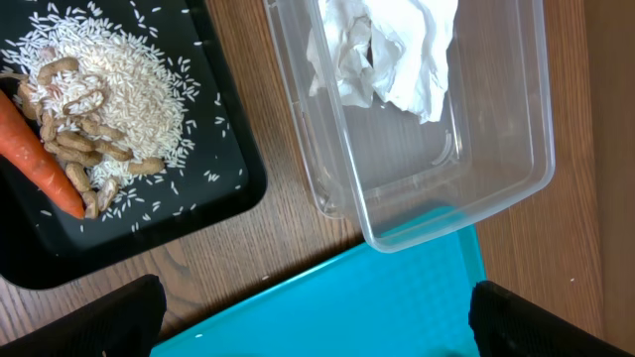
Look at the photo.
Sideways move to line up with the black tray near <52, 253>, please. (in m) 0.207 left
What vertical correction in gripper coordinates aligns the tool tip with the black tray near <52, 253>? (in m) 0.089 down
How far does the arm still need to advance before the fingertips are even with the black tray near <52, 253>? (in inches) 5.0
